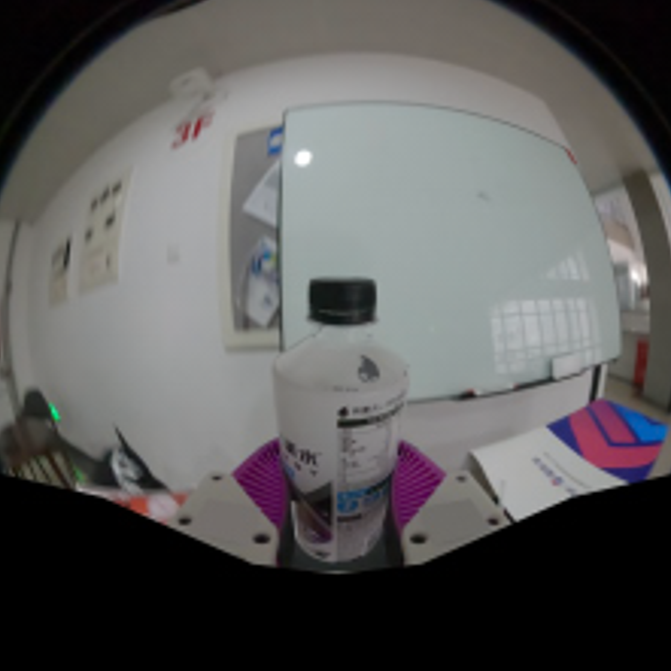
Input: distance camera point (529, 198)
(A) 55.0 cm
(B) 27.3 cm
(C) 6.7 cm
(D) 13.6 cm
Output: (A) 55.0 cm
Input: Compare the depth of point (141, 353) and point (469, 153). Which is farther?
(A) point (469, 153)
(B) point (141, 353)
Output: (B) point (141, 353)
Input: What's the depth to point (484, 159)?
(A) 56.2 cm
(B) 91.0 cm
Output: (A) 56.2 cm
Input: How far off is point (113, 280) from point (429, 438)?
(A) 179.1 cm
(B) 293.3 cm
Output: (A) 179.1 cm
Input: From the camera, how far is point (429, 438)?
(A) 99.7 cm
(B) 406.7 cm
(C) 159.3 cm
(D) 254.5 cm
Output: (A) 99.7 cm
